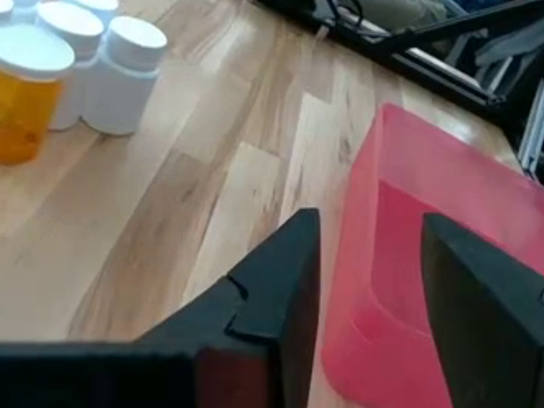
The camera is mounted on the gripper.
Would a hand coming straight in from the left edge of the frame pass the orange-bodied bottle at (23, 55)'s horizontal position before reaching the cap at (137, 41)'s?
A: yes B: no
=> A
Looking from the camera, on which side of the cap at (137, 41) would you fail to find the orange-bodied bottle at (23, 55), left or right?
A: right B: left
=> A
